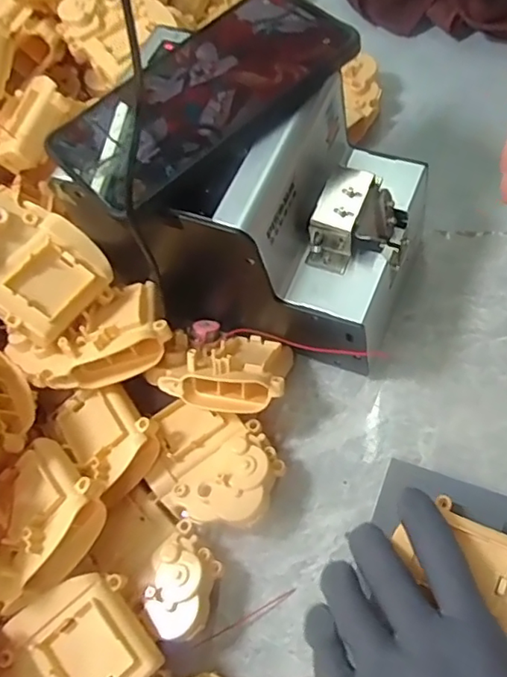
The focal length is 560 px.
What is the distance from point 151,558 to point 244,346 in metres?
0.144

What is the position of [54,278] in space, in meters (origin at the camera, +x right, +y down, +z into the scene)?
(-0.115, -0.034, 0.355)

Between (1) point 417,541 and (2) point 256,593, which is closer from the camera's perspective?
(1) point 417,541

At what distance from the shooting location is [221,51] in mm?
321

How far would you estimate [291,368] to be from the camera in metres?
0.387

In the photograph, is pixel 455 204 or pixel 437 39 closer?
pixel 455 204

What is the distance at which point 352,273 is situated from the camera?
13.14 inches

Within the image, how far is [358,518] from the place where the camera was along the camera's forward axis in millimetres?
346

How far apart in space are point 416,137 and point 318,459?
28.3cm

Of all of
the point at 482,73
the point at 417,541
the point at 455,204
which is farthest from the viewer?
the point at 482,73

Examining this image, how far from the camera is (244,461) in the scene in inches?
13.39

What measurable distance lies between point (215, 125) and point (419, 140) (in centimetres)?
23.3

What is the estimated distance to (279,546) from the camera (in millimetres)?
351

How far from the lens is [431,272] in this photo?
40.8 centimetres

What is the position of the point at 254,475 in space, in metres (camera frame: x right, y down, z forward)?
(0.002, 0.083, 0.336)

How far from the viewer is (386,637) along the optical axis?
0.766 feet

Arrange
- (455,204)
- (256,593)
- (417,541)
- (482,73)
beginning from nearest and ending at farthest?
(417,541) < (256,593) < (455,204) < (482,73)

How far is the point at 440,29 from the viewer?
0.501 metres

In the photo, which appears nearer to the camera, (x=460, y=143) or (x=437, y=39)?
(x=460, y=143)

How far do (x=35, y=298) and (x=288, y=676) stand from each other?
0.265 m

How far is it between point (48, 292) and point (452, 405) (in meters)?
0.263

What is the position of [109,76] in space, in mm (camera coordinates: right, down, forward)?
(-102, -191, 436)

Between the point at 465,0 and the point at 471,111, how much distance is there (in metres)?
0.096
